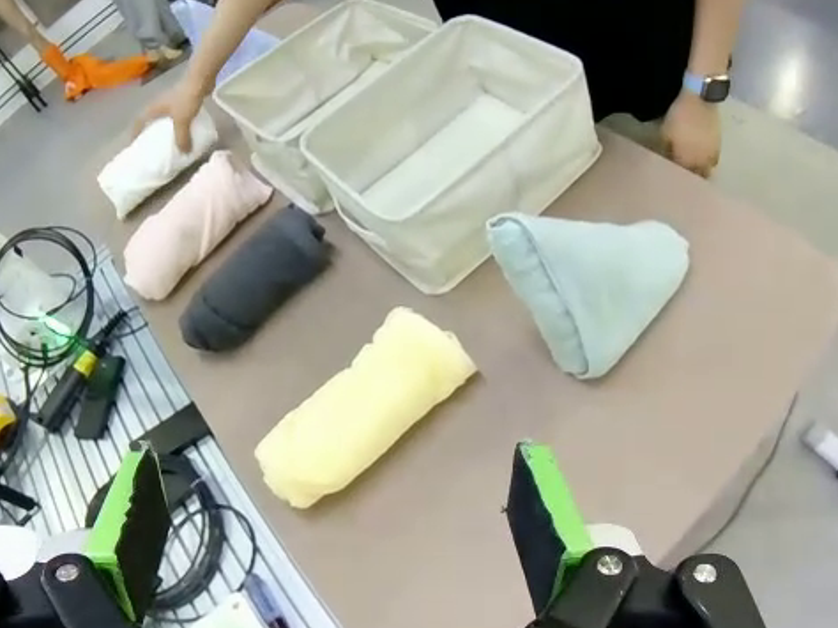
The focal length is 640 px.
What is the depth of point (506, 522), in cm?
53.0
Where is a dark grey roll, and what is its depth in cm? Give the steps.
Pixel: (285, 253)
Endpoints: (189, 345), (319, 223)
Apparent span = √((319 - 189)² + (345 - 223)²) = 178 px
Physical span ≈ 21.5 cm
Distance from the camera = focal length × physical span / apparent span = 640 × 21.5 / 178 = 77.3 cm
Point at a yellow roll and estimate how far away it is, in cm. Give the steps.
Pixel: (336, 434)
Endpoints: (272, 490), (445, 331)
Apparent span = √((445 - 272)² + (490 - 331)²) = 235 px
Physical span ≈ 22.2 cm
Distance from the camera = focal length × physical span / apparent span = 640 × 22.2 / 235 = 60.5 cm
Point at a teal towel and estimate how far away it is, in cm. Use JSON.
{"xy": [593, 283], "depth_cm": 50.2}
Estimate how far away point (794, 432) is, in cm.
114.2
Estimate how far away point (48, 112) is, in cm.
371.8
